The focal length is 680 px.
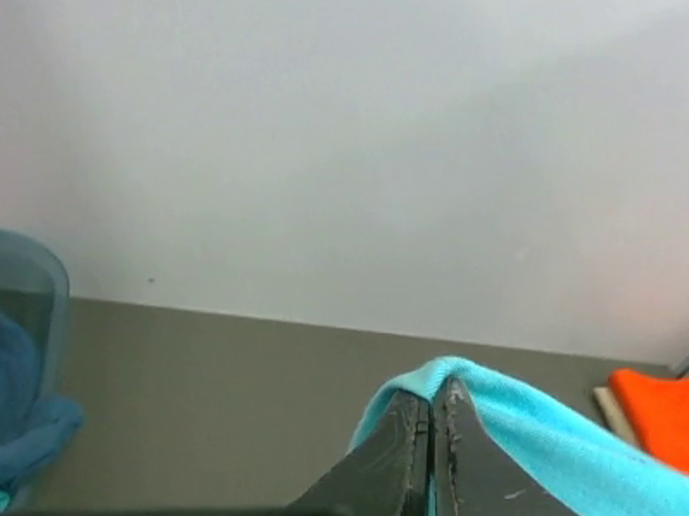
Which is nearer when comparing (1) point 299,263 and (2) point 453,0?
(2) point 453,0

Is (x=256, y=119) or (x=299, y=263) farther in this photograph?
(x=299, y=263)

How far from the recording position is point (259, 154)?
701 mm

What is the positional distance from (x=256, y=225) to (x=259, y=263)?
56 millimetres

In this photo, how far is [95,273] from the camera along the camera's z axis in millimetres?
779

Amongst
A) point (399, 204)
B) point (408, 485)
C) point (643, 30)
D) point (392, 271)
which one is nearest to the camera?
point (408, 485)

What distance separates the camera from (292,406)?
76.9 cm

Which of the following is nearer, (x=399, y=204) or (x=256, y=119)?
(x=256, y=119)

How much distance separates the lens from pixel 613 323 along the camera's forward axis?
3.192ft

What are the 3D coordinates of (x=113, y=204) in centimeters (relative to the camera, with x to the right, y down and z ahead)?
(-23.2, -5.3, 72.2)

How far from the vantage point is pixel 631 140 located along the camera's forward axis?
2.447 ft

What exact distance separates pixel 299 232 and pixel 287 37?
0.743 feet

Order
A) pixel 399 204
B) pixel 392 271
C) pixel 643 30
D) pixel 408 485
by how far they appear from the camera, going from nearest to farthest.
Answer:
pixel 408 485 → pixel 643 30 → pixel 399 204 → pixel 392 271

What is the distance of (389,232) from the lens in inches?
31.24

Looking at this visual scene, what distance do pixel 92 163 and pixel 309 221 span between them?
224 millimetres

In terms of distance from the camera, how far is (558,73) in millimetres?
678

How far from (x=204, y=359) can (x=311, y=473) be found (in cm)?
18.1

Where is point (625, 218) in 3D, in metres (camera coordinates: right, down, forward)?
(0.358, -0.052, 0.828)

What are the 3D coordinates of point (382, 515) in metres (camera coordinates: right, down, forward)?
(0.004, 0.029, 0.073)

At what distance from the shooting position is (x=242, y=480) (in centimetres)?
68.0

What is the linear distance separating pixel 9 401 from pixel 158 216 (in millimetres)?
229

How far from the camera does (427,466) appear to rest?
0.09 meters

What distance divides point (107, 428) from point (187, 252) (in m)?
0.21
